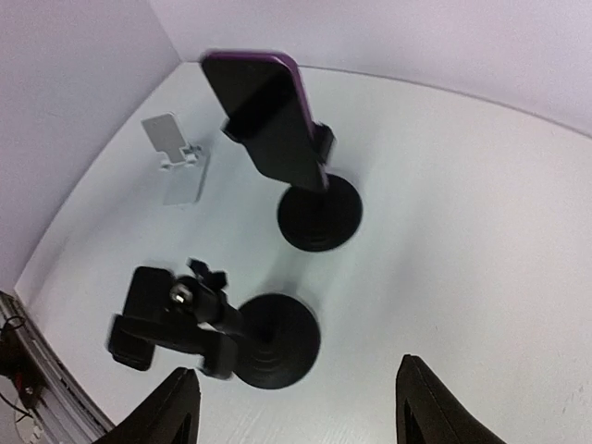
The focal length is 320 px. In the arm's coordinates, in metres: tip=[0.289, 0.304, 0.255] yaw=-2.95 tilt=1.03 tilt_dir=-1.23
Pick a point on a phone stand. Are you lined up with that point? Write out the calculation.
Phone stand: pixel (265, 341)
Spot straight below the gripper: (347, 391)
Gap right in the picture ~ -0.086 m
Gap up in the picture ~ 0.061 m
Picture right, in the arm's axes = (cos(yaw), sin(yaw)) = (cos(-2.95), sin(-2.95)) = (-0.982, -0.190)
Picture up, in the arm's axes = (-sin(yaw), cos(yaw)) = (0.190, -0.982)
Move = gap right * picture right + gap up * picture up = -0.086 * (-0.982, -0.190) + 0.061 * (0.190, -0.982) = (0.096, -0.044) m
Target = tip + move = (0.289, 0.304) + (0.096, -0.044) = (0.385, 0.260) m
Length of the move = sqrt(0.096**2 + (-0.044)**2) = 0.106 m
Lined up (within 0.02 m)? 0.106 >= 0.02, so no
